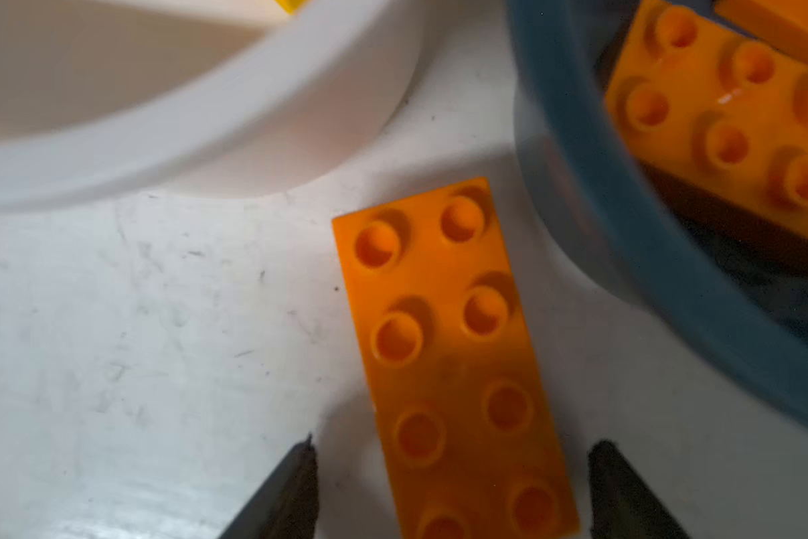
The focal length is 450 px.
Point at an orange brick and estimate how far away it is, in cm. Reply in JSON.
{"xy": [478, 474], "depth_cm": 8.0}
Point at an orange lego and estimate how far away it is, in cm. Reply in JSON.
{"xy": [754, 134], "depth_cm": 8.7}
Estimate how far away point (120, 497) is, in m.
0.096
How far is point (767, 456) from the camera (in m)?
0.101
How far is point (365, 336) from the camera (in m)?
0.083
